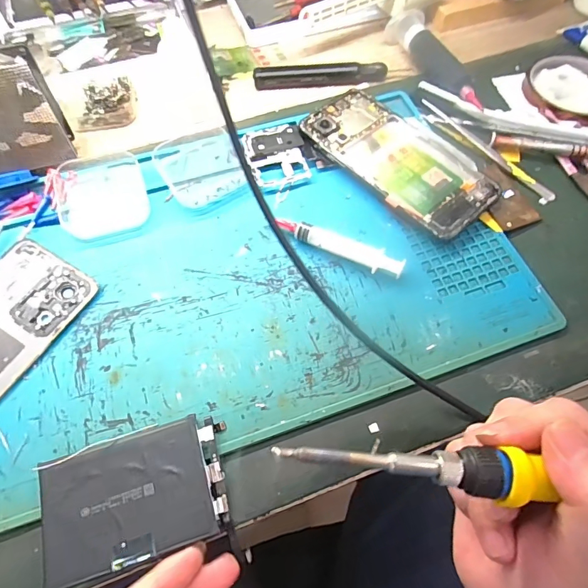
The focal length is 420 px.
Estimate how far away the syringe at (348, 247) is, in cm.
29.8
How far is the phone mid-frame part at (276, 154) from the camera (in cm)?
34.2
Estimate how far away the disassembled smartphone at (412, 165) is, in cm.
33.4
